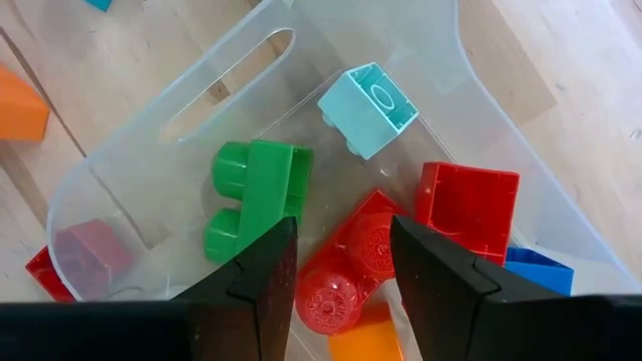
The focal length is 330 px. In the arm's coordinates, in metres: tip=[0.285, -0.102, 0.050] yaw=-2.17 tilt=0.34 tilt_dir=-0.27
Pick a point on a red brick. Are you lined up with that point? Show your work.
Red brick: at (345, 271)
Spot straight below the gripper: (352, 219)
Offset right in the picture ≈ -0.002 m
Offset up in the picture ≈ -0.020 m
Picture right, in the arm's axes = (cos(yaw), sin(yaw)) = (cos(-2.17), sin(-2.17)) = (-0.564, -0.826)
Picture up, in the arm's axes = (-sin(yaw), cos(yaw)) = (0.826, -0.564)
Move = offset right · picture right + offset up · picture up = -0.002 · (-0.564, -0.826) + (-0.020) · (0.826, -0.564) = (-0.015, 0.013) m
Target = tip + move = (0.285, -0.102) + (-0.015, 0.013) = (0.270, -0.089) m
Length of the move = √((-0.015)² + 0.013²) = 0.01985 m
Lined up (within 0.02 m)? 0.01985 < 0.02, so yes
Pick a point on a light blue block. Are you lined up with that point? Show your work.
Light blue block: at (368, 108)
Spot straight below the gripper: (352, 219)
Offset right in the picture ≈ 0.006 m
Offset up in the picture ≈ 0.046 m
Picture right, in the arm's axes = (cos(yaw), sin(yaw)) = (cos(-2.17), sin(-2.17)) = (-0.564, -0.826)
Picture up, in the arm's axes = (-sin(yaw), cos(yaw)) = (0.826, -0.564)
Move = offset right · picture right + offset up · picture up = 0.006 · (-0.564, -0.826) + 0.046 · (0.826, -0.564) = (0.035, -0.031) m
Target = tip + move = (0.285, -0.102) + (0.035, -0.031) = (0.320, -0.133) m
Length of the move = √(0.035² + (-0.031)²) = 0.047 m
Lined up (within 0.02 m)? 0.047 ≥ 0.02, so no
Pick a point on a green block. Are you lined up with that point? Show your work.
Green block: at (255, 196)
Spot straight below the gripper: (352, 219)
Offset right in the picture ≈ -0.040 m
Offset up in the picture ≈ 0.010 m
Picture right, in the arm's axes = (cos(yaw), sin(yaw)) = (cos(-2.17), sin(-2.17)) = (-0.564, -0.826)
Picture up, in the arm's axes = (-sin(yaw), cos(yaw)) = (0.826, -0.564)
Move = offset right · picture right + offset up · picture up = -0.040 · (-0.564, -0.826) + 0.010 · (0.826, -0.564) = (0.031, 0.027) m
Target = tip + move = (0.285, -0.102) + (0.031, 0.027) = (0.316, -0.075) m
Length of the move = √(0.031² + 0.027²) = 0.041 m
Lined up (within 0.02 m)? 0.041 ≥ 0.02, so no
